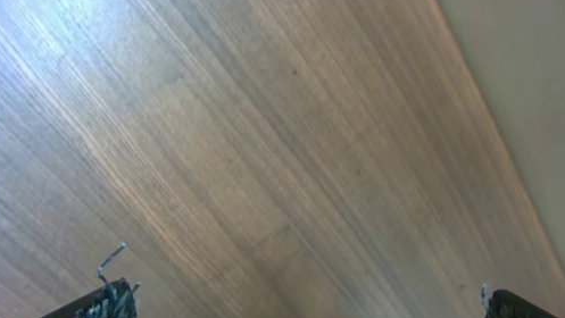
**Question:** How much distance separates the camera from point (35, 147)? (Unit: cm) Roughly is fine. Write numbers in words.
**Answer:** Thirty centimetres.

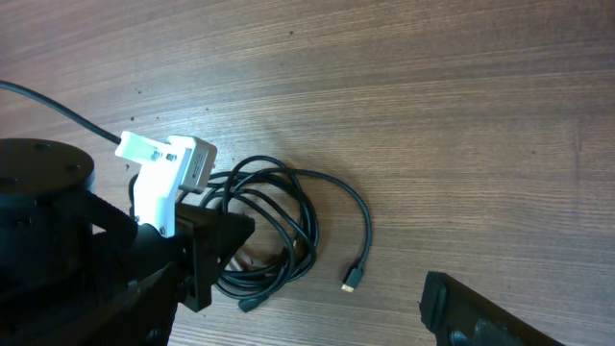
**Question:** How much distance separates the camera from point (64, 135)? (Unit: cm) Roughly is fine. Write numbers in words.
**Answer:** Forty-seven centimetres.

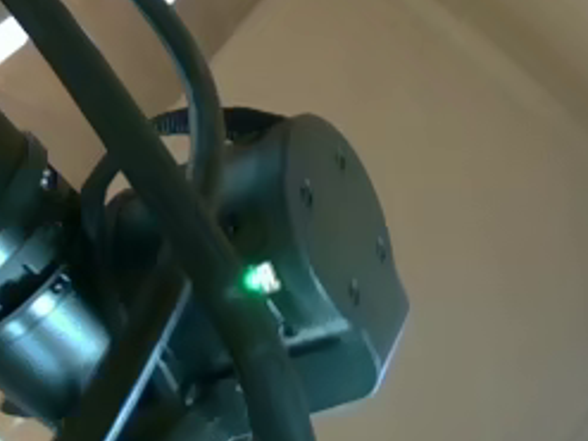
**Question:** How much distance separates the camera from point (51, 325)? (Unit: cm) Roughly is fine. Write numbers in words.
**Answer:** Twenty centimetres.

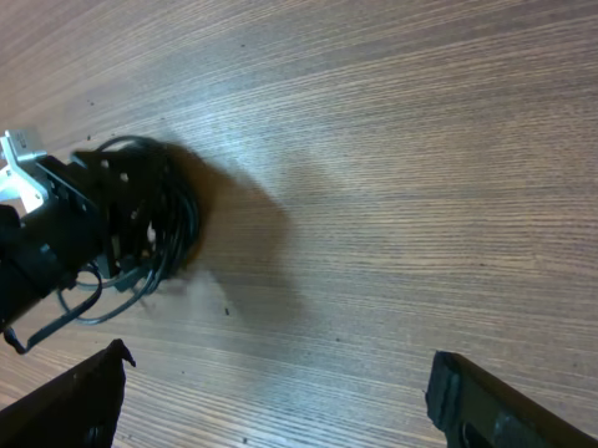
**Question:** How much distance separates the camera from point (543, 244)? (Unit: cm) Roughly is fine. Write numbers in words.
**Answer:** Twenty-five centimetres.

